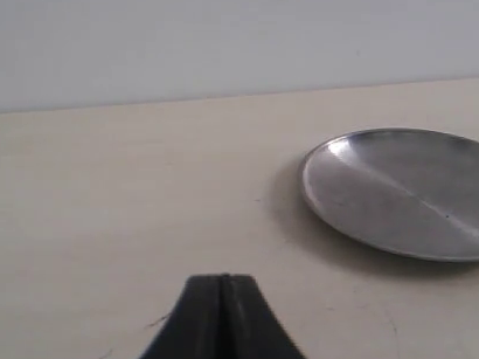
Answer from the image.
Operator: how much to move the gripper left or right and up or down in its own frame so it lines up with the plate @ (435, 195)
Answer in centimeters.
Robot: 18.5 to the right and 13.0 down
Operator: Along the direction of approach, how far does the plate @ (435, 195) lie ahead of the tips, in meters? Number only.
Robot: 0.358
